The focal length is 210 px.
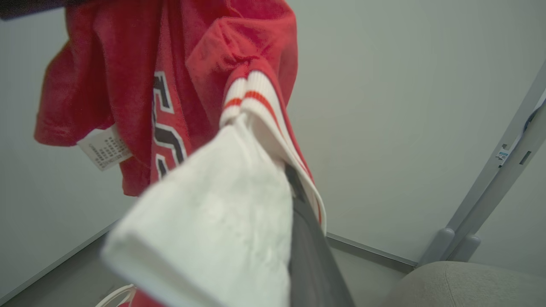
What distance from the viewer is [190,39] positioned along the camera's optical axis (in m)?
0.12

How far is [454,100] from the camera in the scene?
1.522 ft

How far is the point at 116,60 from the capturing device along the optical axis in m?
0.12

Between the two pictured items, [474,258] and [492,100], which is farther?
[474,258]

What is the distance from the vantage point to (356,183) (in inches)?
24.12

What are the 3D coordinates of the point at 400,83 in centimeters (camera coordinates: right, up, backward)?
(30.3, 16.5, -48.8)

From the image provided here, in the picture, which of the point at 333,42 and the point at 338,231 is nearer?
the point at 333,42

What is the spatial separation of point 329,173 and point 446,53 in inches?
15.64

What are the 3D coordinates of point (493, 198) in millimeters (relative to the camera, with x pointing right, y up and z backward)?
(562, -116, -505)

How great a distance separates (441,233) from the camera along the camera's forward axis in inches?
22.51

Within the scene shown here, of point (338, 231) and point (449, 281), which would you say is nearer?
point (449, 281)

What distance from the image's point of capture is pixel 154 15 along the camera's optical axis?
0.12 m

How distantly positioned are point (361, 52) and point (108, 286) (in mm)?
879

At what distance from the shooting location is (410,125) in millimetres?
513

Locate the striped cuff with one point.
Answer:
[249, 98]

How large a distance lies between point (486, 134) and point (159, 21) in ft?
2.18

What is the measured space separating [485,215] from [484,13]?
0.49 m

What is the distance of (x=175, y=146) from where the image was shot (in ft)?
0.39
